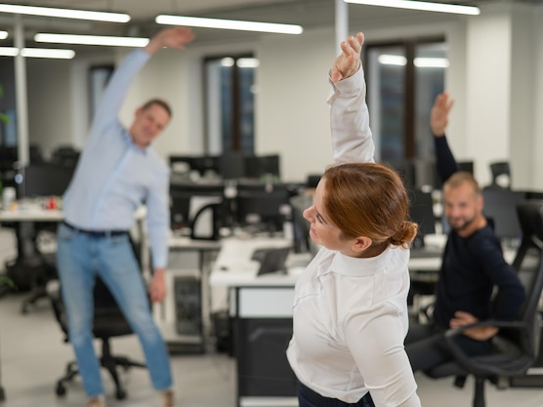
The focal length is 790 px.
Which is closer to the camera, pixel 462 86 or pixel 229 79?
pixel 462 86

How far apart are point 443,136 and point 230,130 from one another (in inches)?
406

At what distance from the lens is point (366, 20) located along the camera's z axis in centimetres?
1151

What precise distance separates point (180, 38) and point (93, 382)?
1.87 meters

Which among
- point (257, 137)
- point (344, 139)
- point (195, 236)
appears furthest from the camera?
point (257, 137)

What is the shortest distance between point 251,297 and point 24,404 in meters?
1.50

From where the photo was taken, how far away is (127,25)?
13.2m

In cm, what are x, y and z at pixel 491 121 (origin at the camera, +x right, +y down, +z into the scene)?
(279, -104, 1000)

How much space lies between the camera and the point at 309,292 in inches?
75.4

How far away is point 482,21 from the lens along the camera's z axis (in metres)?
9.98

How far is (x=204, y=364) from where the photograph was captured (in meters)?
5.15

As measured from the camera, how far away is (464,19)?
10485 millimetres

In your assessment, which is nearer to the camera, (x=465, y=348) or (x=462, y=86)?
(x=465, y=348)

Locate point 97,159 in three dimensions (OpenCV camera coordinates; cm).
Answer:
(-87, -22, 394)

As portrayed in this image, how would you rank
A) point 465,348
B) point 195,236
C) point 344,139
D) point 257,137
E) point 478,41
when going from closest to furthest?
point 344,139, point 465,348, point 195,236, point 478,41, point 257,137

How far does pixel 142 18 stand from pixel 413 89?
14.3 feet

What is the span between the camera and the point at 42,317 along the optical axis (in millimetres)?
6539

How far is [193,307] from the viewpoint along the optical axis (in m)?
5.54

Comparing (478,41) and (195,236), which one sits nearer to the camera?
(195,236)

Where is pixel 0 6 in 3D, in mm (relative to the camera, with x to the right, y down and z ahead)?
(-2414, -1758, 6980)

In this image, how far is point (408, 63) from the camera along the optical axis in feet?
37.5

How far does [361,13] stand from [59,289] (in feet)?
24.5

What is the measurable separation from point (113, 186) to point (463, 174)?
1725mm
